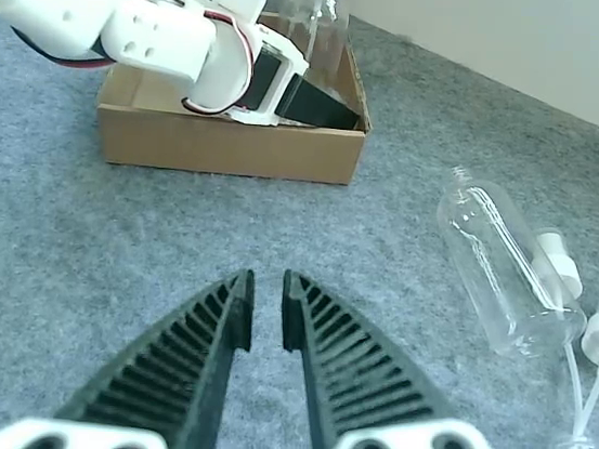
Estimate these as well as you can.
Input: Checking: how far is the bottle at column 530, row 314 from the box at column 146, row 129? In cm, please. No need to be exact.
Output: approx 23 centimetres
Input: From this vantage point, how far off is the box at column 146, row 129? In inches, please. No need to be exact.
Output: 11 inches or so.
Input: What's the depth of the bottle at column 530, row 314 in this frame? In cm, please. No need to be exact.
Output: Around 25 centimetres.
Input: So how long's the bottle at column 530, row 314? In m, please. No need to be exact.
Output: I'd guess 0.12 metres.
